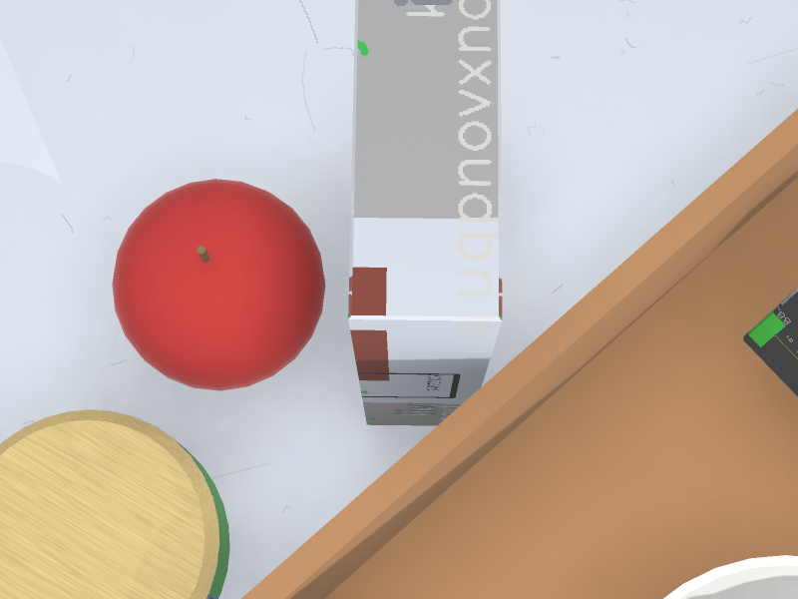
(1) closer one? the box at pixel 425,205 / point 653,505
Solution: the box at pixel 425,205
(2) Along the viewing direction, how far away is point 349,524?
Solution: about 33.7 cm
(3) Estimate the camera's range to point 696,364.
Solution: about 46.5 cm
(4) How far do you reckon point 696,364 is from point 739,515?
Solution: about 5.3 cm
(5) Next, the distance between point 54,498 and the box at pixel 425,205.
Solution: about 18.0 cm
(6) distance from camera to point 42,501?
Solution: about 42.3 cm
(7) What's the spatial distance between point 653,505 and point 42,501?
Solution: about 20.0 cm
